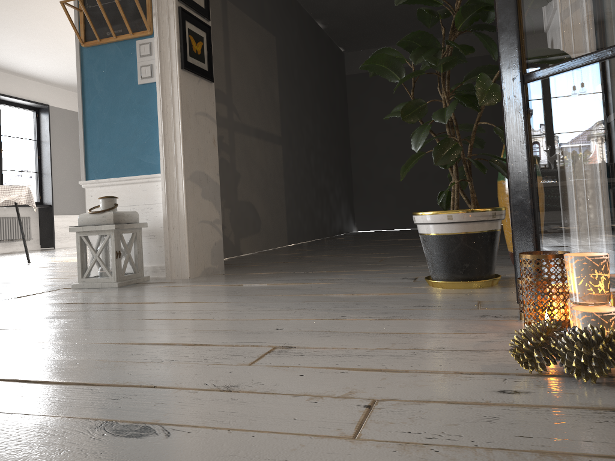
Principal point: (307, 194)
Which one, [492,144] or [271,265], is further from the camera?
[492,144]

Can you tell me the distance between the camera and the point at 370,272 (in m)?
2.71

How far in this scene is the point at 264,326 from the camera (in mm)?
1514

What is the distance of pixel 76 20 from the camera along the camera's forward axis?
10.6 feet

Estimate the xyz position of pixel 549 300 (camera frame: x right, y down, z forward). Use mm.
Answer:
(538, 236, 1181)

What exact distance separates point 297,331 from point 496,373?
1.95 feet

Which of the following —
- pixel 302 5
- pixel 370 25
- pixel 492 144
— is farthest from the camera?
pixel 492 144

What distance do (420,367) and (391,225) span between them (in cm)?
768

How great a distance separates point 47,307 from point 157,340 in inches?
40.1

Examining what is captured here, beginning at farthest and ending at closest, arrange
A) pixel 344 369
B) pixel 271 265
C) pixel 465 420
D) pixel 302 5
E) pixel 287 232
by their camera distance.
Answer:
1. pixel 302 5
2. pixel 287 232
3. pixel 271 265
4. pixel 344 369
5. pixel 465 420

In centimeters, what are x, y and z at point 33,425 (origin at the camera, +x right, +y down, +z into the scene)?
(-44, 37, 84)

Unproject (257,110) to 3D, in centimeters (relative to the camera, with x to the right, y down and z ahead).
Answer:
(-48, -81, 517)

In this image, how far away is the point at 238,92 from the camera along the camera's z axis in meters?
4.78

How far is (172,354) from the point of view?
1252mm

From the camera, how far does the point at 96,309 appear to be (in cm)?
203

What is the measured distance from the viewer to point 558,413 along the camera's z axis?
77 cm

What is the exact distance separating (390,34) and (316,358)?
7.63 m

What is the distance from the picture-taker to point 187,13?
122 inches

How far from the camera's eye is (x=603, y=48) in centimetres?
131

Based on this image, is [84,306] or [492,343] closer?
[492,343]

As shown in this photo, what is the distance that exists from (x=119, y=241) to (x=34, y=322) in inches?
37.7

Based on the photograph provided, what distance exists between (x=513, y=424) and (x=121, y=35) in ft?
9.94

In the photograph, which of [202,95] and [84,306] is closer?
[84,306]
